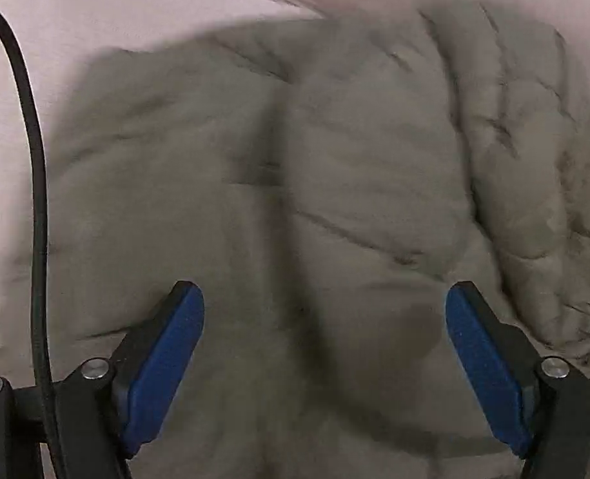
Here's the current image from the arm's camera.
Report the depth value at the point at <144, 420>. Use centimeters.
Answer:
Around 7.3cm.
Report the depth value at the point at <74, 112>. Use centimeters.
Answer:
Around 17.2cm.
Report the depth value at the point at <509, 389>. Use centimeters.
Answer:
Around 6.9cm.
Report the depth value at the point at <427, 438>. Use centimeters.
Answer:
Around 13.9cm.
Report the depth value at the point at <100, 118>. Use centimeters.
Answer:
Around 17.0cm.
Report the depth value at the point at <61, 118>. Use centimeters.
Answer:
Around 17.2cm.
